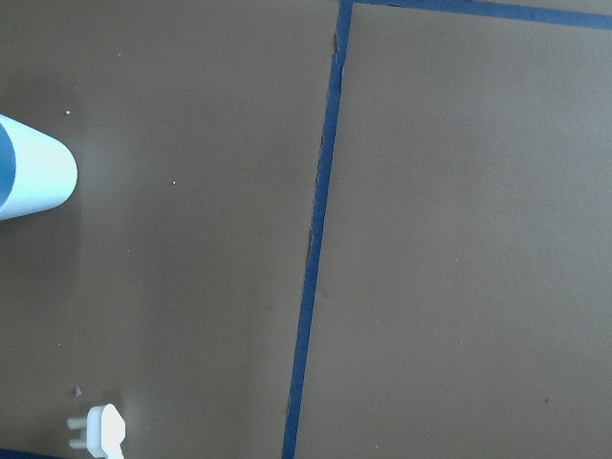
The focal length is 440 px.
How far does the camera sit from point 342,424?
1.149ft

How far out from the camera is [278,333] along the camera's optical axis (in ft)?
1.14

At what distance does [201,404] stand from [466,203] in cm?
26.1

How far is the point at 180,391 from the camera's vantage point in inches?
13.98

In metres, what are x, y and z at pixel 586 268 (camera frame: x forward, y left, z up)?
(0.333, -0.211, -0.030)

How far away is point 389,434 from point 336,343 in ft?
0.28

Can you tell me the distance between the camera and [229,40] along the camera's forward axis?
33.6 centimetres

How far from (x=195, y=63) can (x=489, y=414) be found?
0.35 meters

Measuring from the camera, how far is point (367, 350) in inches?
13.61

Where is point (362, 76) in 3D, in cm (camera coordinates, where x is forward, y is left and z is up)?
(33.3, -4.2, 11.4)

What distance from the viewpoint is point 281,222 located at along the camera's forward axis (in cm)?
34.3

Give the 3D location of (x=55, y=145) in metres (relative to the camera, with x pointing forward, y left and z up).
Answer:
(0.326, 0.186, 0.061)

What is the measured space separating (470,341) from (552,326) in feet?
0.20

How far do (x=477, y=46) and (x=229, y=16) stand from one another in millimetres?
186

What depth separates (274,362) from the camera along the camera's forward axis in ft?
1.15

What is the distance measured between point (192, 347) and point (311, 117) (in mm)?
204

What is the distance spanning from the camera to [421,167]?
335mm

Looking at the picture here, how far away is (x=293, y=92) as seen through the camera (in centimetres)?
33.6
